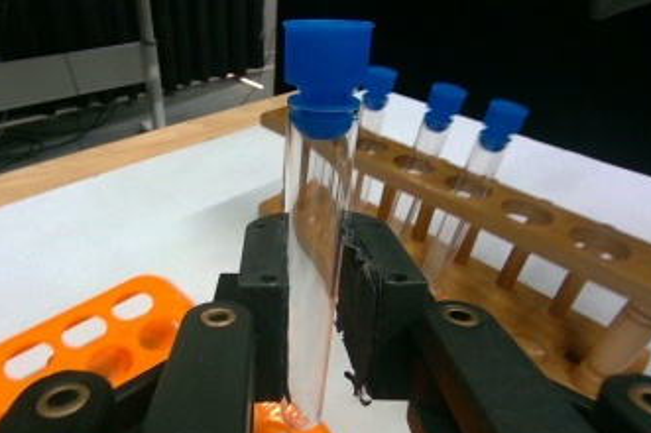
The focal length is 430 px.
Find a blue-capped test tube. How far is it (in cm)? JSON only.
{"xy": [445, 99], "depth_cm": 20.4}
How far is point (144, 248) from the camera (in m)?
0.299
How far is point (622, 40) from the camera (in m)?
0.779
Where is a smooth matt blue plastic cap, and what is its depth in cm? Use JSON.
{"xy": [506, 113], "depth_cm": 18.6}
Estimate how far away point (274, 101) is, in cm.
58.5
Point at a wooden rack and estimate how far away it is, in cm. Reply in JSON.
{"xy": [587, 247], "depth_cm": 18.6}
